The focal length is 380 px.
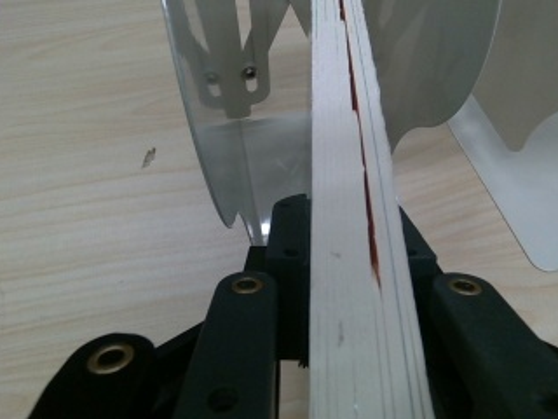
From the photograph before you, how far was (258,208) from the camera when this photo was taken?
0.732 feet

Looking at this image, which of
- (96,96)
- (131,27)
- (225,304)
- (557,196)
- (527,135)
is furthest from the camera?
(131,27)

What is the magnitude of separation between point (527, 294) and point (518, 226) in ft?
0.134

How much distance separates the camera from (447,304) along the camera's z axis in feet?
0.221

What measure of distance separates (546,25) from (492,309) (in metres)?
0.175

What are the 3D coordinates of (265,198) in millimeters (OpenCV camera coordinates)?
(-7, -7, 226)

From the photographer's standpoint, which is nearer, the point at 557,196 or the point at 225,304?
the point at 225,304

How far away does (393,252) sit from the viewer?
0.074 metres

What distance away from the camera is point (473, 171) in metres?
0.231

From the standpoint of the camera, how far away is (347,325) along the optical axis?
0.212ft

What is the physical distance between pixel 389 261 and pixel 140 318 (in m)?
0.160

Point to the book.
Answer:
(353,175)

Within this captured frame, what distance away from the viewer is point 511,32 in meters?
0.193

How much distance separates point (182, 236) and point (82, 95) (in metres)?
0.134

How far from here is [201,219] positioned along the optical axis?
0.726ft

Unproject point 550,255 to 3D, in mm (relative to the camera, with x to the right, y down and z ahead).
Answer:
(154, 26, 203)

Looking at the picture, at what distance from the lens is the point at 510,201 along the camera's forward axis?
22.0cm

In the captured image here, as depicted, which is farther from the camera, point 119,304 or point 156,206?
point 156,206
